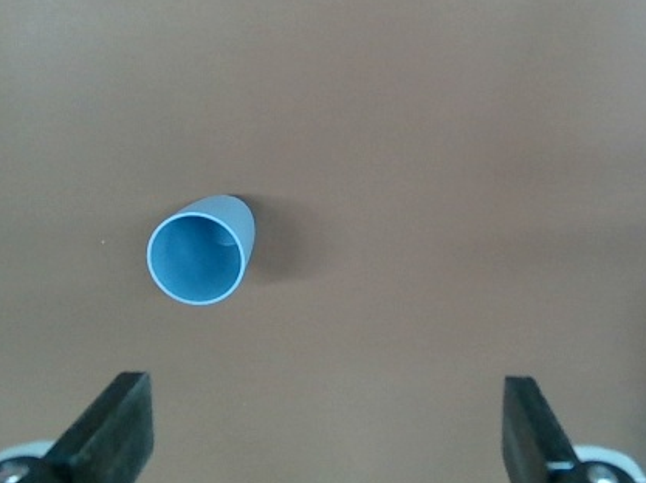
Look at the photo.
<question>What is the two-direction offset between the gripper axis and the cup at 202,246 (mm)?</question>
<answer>left by 143, then down by 54</answer>
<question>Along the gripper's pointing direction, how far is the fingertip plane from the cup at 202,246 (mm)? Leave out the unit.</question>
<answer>388</answer>
